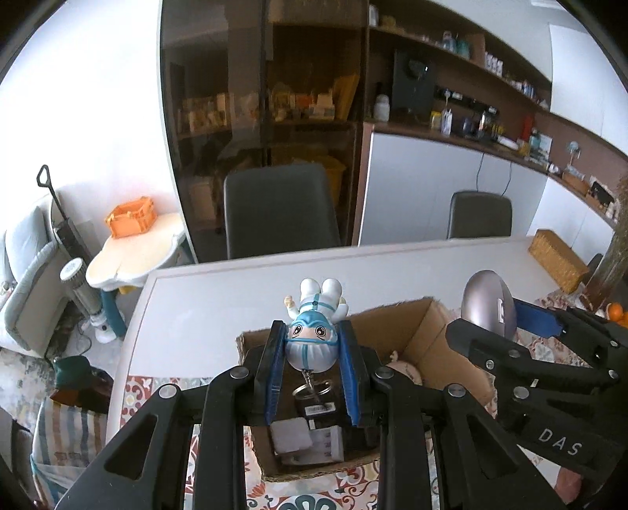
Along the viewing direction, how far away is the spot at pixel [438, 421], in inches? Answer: The spot at pixel [438, 421] sits 2.3 inches from the camera.
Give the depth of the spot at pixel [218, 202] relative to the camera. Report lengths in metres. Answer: The camera sees the spot at pixel [218, 202] at a depth of 1.118 metres.
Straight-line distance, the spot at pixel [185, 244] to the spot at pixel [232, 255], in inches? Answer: In the real scene, the spot at pixel [185, 244] and the spot at pixel [232, 255] are separated by 21.8 inches, point to point.
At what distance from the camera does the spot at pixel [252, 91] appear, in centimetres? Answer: In this image, the depth of the spot at pixel [252, 91] is roughly 77.5 centimetres.
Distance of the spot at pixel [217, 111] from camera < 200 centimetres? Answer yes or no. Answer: yes
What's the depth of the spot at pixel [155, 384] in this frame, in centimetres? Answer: From the lens, the spot at pixel [155, 384] is about 31.0 centimetres away.
